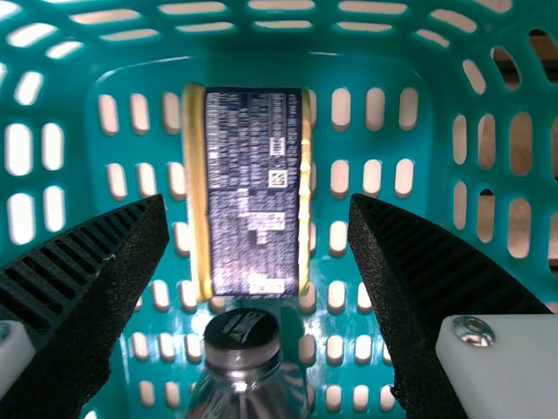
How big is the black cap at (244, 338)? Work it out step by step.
Actual size ≈ 3.7 cm
Opposite edges: (204, 338), (279, 338)
Apparent size = 279 - 204 = 75 px
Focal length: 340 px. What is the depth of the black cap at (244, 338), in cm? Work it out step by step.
Depth = focal length × actual size / apparent size = 340 × 3.7 / 75 = 16.8 cm
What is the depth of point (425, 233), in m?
0.104
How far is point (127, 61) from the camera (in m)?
0.175
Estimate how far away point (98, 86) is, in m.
0.181
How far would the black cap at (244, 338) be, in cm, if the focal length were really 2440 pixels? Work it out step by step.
Depth = focal length × actual size / apparent size = 2440 × 3.7 / 75 = 120.4 cm
